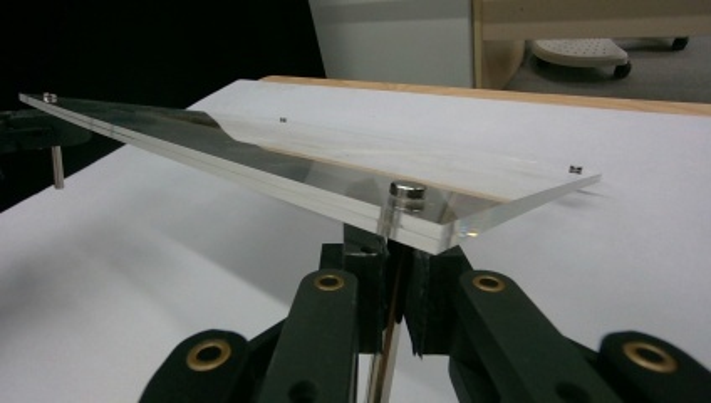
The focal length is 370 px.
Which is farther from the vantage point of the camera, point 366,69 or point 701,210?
point 366,69

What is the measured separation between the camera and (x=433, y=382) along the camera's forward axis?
17.8 cm

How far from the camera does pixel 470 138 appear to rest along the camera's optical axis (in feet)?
1.100

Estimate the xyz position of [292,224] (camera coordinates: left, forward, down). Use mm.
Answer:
(50, 296, 18)

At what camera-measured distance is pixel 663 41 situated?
1.601 m

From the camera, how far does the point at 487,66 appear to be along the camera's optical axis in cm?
141.2

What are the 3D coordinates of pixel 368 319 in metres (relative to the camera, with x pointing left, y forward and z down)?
(-0.003, 0.079, 0.026)

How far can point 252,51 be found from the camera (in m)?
1.325

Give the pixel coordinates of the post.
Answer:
(381,353)

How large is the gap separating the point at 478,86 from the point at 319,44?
747mm

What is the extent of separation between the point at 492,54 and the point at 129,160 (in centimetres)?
137.3

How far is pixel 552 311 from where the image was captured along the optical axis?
19.2 centimetres

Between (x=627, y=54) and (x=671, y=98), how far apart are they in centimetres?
42.0

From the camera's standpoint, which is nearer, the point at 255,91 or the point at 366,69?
the point at 255,91

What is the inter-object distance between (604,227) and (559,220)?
0.083 feet

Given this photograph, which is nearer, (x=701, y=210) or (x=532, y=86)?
(x=701, y=210)

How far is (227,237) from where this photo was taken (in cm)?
30.1

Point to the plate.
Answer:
(319, 155)

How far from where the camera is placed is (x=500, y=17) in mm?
1229
